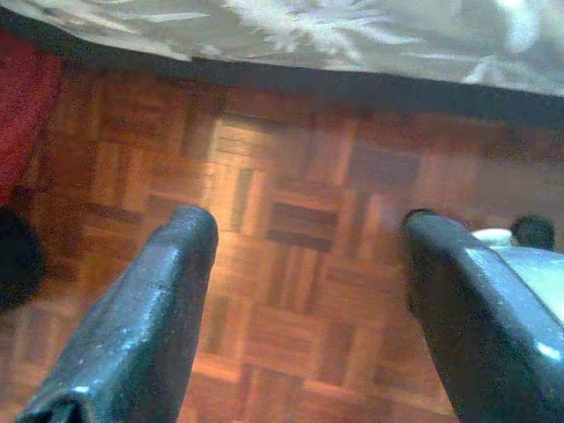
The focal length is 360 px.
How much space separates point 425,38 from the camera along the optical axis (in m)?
0.321

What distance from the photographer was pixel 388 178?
65.8cm

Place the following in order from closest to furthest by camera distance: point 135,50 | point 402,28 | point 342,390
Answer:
point 402,28 → point 135,50 → point 342,390

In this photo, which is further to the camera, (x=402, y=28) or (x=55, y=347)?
(x=55, y=347)

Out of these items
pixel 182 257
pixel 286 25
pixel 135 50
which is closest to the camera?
pixel 182 257

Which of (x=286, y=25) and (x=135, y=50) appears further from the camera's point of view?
(x=135, y=50)

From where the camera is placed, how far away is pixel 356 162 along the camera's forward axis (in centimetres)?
66.4

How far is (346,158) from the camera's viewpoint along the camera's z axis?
0.666 m

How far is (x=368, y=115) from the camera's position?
0.653m

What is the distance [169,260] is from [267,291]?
2.161ft

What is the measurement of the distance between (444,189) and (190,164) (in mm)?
492

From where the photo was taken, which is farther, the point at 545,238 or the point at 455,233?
the point at 545,238

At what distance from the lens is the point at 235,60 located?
47.2cm

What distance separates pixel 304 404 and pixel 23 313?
0.707 metres

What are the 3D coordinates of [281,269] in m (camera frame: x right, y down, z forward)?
(-0.003, 0.116, 0.701)

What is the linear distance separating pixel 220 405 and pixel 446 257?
802mm

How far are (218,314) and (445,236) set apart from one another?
701 mm

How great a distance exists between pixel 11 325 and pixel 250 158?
28.99 inches

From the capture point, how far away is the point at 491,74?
37.0cm

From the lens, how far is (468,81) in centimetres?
40.1

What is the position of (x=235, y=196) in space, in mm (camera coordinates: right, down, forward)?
(-94, -30, 701)

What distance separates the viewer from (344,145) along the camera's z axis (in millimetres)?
665

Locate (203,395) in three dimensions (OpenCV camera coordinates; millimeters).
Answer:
(-171, 395, 749)
